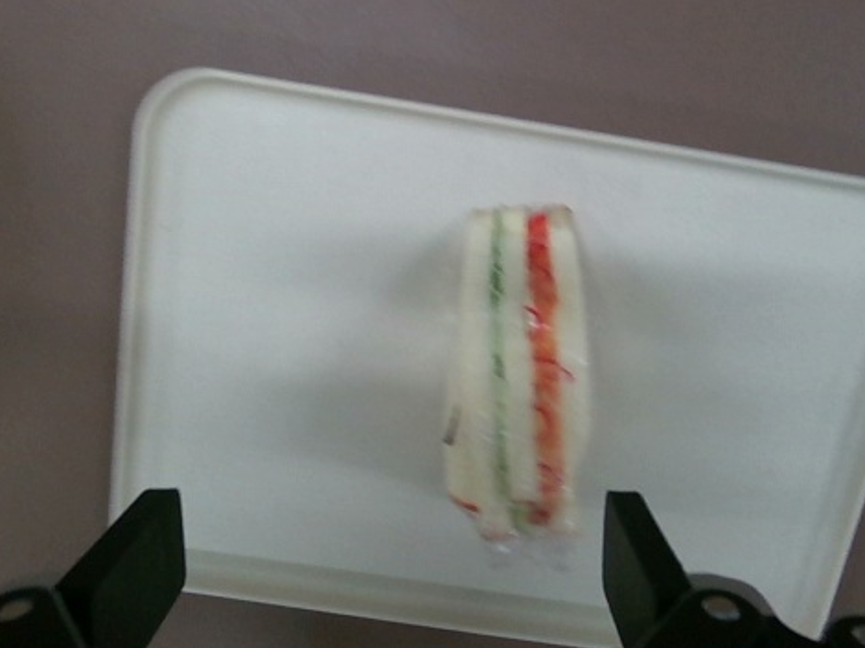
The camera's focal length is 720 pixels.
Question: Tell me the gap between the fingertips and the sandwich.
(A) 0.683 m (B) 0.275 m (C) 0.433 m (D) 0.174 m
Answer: (D) 0.174 m

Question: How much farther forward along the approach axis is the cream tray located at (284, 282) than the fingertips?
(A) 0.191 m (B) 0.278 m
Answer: (A) 0.191 m

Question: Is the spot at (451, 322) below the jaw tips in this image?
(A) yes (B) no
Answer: (B) no

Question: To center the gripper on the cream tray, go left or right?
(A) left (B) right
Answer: (A) left

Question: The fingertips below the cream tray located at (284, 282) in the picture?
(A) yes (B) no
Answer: (A) yes

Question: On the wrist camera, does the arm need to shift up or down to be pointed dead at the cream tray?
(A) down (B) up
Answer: (B) up

